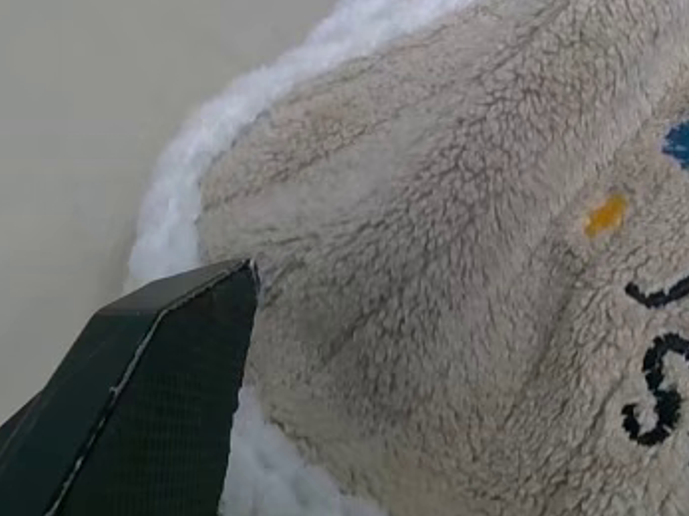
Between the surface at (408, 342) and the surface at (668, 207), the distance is 3.8 centimeters.
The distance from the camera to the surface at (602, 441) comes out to 8.7 centimeters.
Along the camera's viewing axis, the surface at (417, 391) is 9.7 centimeters out.
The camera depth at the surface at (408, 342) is 9.9 centimeters.
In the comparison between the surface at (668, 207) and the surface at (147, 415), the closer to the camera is the surface at (147, 415).
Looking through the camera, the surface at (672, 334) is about 9.0 centimeters away.
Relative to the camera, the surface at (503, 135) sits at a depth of 10.2 centimeters.
